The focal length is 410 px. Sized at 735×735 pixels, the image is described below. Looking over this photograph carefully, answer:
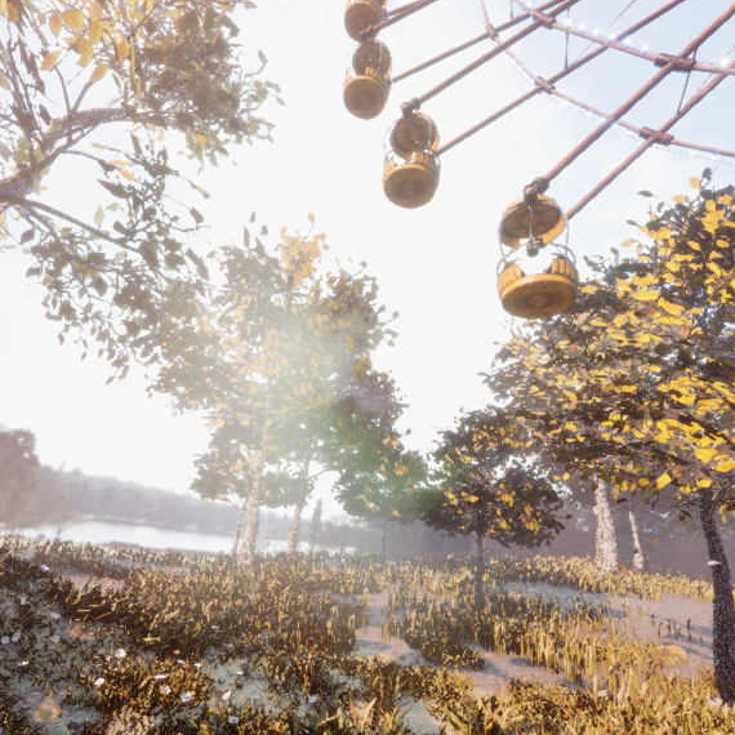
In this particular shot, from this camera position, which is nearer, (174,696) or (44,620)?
(174,696)

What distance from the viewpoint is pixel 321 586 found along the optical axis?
28.6 meters

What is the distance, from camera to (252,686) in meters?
12.7

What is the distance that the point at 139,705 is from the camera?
1054cm

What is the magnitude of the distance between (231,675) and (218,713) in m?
2.32

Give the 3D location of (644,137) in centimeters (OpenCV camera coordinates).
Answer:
(769, -643, 1144)

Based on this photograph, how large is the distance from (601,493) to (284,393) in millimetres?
40872

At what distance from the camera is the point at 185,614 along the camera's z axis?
18.7 metres

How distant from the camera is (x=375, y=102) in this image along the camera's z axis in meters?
15.3

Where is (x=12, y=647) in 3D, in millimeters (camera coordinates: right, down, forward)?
(-9534, 7503, 11133)

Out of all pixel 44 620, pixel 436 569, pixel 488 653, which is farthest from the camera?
pixel 436 569

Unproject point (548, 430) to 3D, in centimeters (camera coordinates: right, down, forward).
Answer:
(861, 295, 1990)

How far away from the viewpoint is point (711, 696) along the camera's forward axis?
16.3m

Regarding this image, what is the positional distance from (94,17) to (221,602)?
1113 inches

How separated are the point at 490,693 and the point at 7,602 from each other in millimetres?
15430

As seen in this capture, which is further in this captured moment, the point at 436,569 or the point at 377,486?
the point at 436,569

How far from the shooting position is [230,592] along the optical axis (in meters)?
23.9

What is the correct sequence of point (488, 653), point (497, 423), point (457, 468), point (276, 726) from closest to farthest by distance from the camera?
point (276, 726), point (488, 653), point (497, 423), point (457, 468)

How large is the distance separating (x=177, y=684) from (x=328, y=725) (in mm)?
5059

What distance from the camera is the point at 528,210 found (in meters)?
10.2

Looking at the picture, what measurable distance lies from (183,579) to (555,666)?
2079 centimetres

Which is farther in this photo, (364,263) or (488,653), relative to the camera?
(364,263)

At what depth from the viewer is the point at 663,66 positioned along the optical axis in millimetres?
9715
